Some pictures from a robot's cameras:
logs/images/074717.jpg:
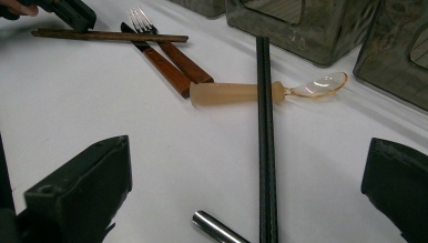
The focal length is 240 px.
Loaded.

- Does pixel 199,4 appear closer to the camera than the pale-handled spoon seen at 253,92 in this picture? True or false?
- false
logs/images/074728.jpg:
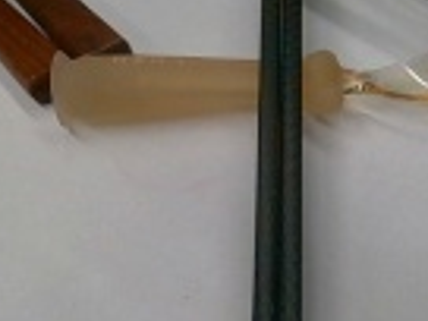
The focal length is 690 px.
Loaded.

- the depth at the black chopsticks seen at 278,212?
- 6.2 inches
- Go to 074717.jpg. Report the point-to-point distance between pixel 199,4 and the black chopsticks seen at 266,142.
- 9.7 inches
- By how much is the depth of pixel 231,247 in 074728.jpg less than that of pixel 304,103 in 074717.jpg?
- 1.4 inches
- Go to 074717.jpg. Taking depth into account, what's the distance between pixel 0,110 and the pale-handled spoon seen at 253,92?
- 10.2 inches
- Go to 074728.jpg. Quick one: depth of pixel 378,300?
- 5.8 inches
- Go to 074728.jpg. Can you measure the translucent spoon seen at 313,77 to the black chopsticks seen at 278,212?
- 1.9 inches
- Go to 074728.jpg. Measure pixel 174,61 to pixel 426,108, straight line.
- 2.8 inches
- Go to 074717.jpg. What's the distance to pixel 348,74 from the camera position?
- 8.4 inches
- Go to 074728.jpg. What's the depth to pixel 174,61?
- 7.5 inches
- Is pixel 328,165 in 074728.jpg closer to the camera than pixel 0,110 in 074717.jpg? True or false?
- true
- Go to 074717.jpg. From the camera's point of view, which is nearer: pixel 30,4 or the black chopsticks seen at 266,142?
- the black chopsticks seen at 266,142
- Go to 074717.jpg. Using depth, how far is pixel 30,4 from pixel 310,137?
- 14.5 inches
